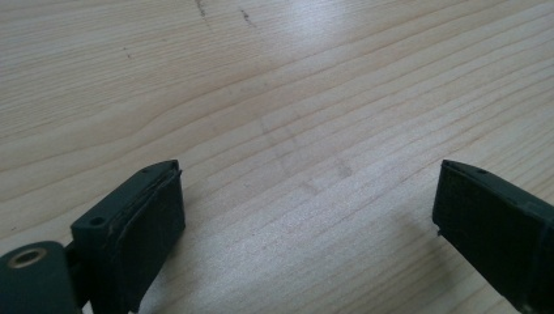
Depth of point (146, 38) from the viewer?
5.6 in.
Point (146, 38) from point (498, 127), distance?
6.8 in.
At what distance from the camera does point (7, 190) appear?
4.1 in.
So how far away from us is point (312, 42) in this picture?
5.8 in.
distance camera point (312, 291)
3.7 in.
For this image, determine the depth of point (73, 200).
4.0 in.
